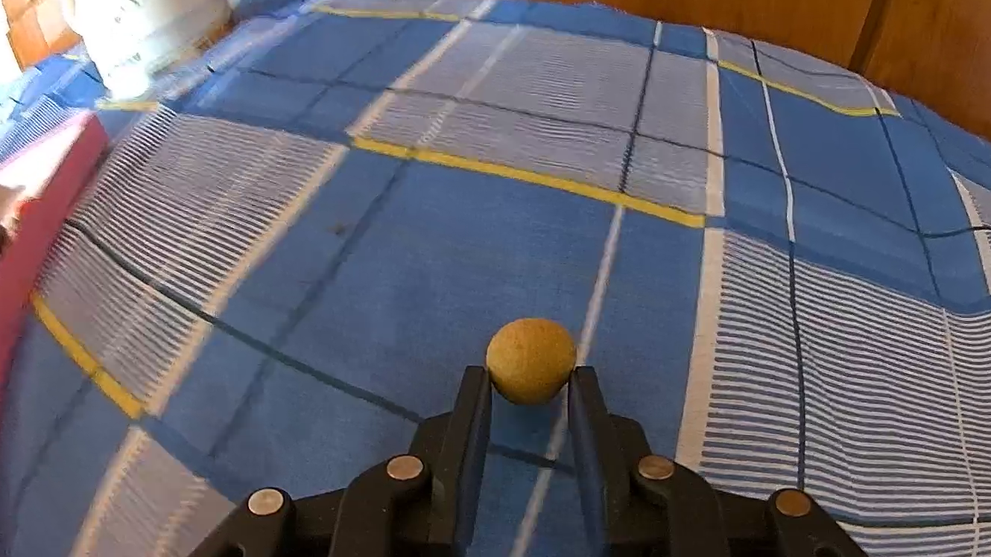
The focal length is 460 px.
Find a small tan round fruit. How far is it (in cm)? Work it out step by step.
Location: (531, 354)
Edges: (486, 361), (574, 361)
Size in pixels = 574 - 486 = 88 px
Actual size ≈ 2.3 cm
Depth = focal length · actual size / size in pixels = 460 · 2.3 / 88 = 12.0 cm
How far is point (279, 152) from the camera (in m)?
0.201
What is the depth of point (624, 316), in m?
0.151
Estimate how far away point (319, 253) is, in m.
0.163
